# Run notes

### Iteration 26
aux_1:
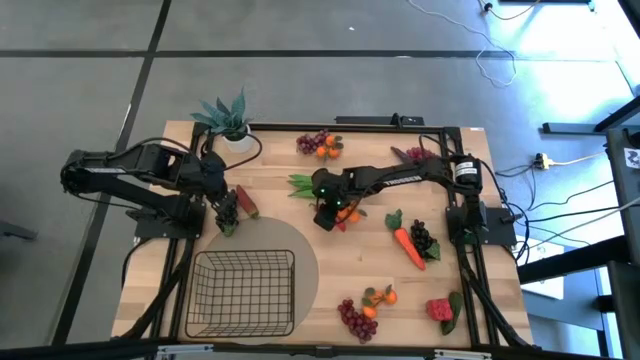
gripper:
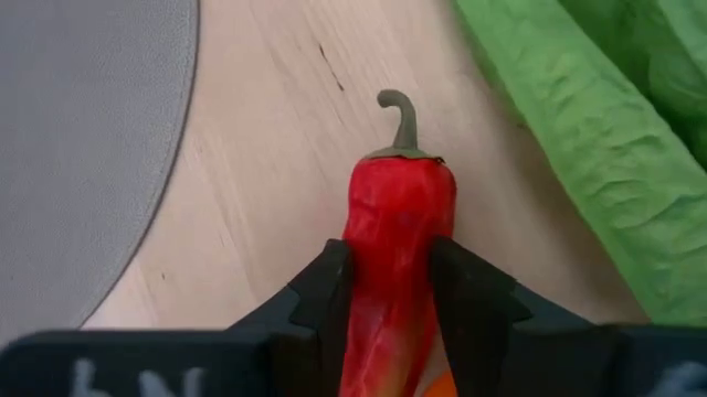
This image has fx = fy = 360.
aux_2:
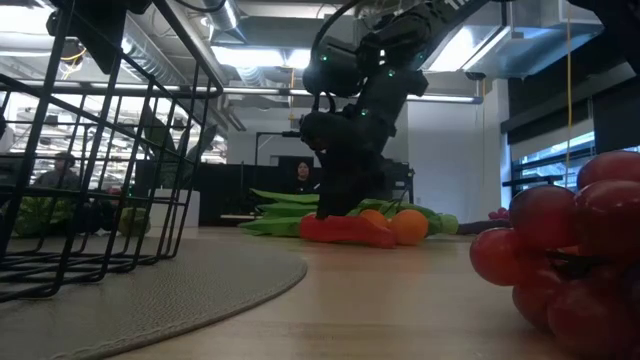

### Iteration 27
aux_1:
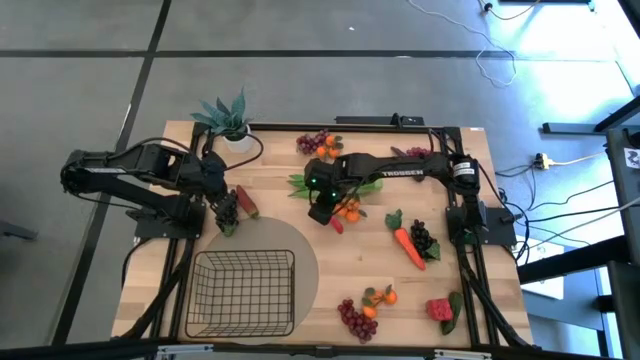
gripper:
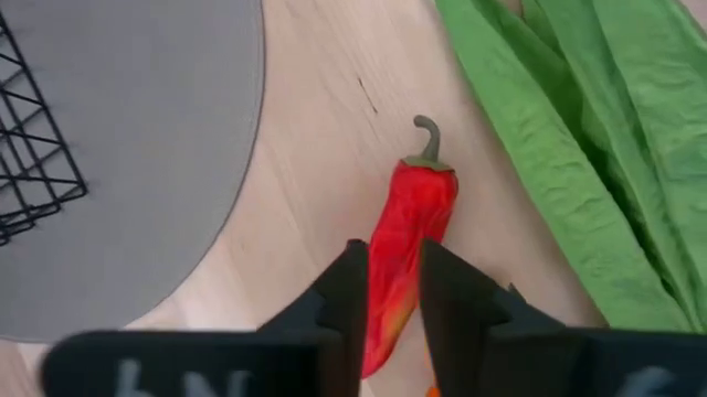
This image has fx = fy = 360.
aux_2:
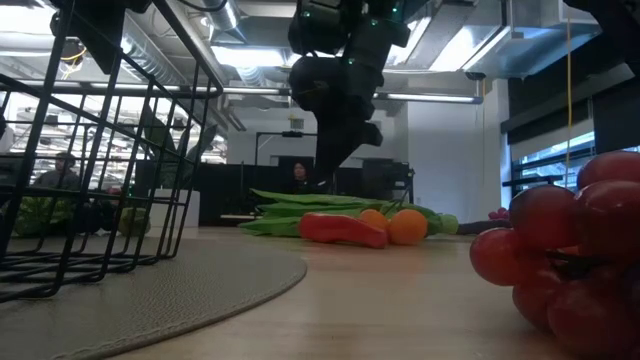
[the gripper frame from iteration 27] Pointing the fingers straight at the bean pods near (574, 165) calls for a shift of 74 mm to the right and 20 mm up.
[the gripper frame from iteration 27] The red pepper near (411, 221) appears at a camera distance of 155 mm.
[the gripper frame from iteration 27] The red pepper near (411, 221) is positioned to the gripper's right.
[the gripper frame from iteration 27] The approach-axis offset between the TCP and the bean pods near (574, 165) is 35 mm.
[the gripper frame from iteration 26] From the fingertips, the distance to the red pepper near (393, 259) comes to 15 mm.
